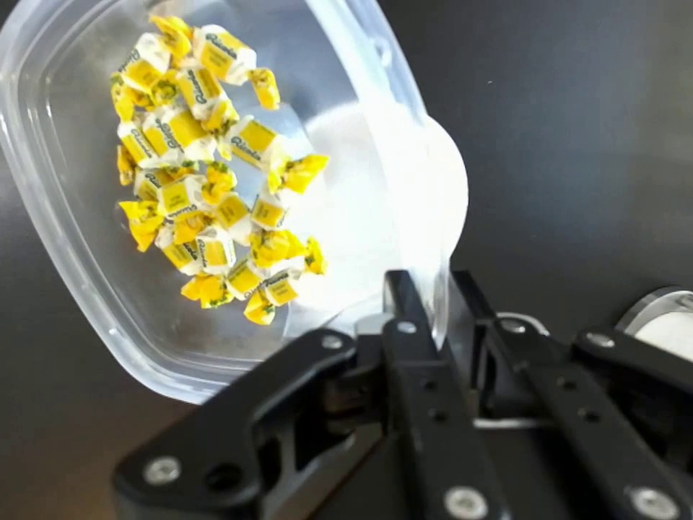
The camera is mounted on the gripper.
1. Can you tell how far point <133, 469> is from the camera?
a: 28 mm
b: 49 mm
c: 142 mm
d: 83 mm
d
2. Point <145, 425> and point <94, 376>: distance?
a: 28 mm
b: 97 mm
c: 64 mm
d: 42 mm
c
3. Depth check: which is nearer the camera, point <214, 467> or point <145, 425>?
a: point <214, 467>
b: point <145, 425>
a
4. Camera distance of point <512, 180>?
a: 497 mm
b: 142 mm
c: 265 mm
a
5. Of the two, point <94, 376> and point <548, 382>, which one is farther back?
a: point <548, 382>
b: point <94, 376>
b
6. Say the depth of point <407, 393>.
a: 96 mm
b: 265 mm
c: 160 mm
d: 441 mm
a
